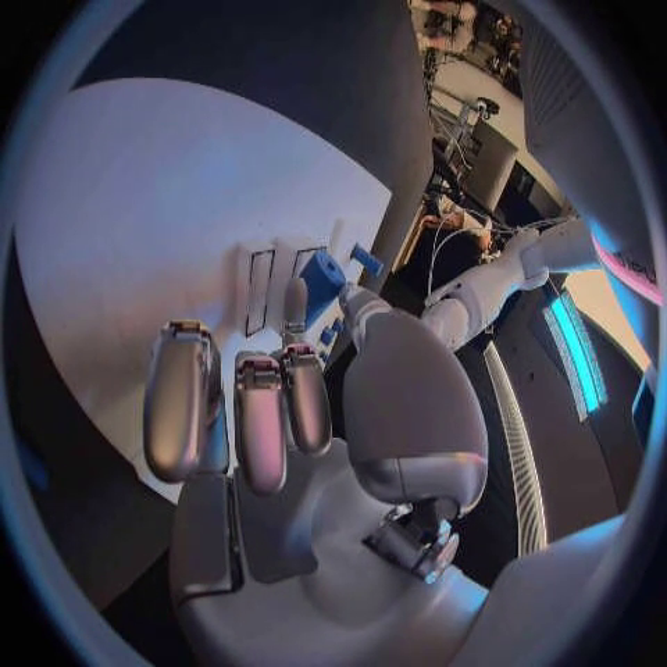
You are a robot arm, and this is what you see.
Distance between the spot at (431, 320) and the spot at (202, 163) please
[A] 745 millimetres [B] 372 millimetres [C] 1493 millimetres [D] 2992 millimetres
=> [B]
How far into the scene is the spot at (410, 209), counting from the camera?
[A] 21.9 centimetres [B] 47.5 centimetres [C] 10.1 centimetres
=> [B]
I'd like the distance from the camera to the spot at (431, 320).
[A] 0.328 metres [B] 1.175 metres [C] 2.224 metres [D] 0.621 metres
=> [A]
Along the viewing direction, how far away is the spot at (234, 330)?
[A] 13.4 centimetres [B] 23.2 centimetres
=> [A]
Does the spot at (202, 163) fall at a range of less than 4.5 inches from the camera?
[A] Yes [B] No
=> [A]
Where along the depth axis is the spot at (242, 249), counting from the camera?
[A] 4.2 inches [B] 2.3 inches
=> [A]
